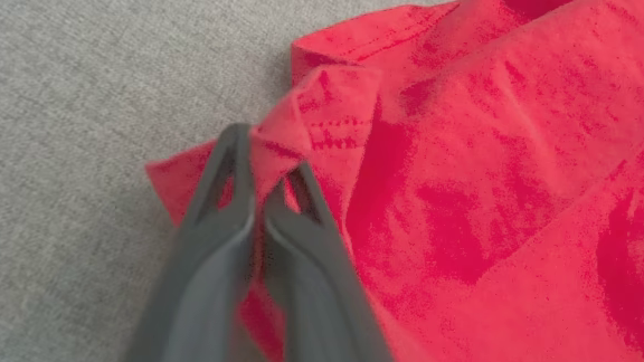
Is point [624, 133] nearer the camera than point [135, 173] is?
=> nope
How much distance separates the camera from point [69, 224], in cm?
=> The depth is 12.6 cm.
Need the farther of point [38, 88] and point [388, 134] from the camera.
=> That's point [388, 134].
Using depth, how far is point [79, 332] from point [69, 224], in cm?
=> Best guess: 2.5 cm.
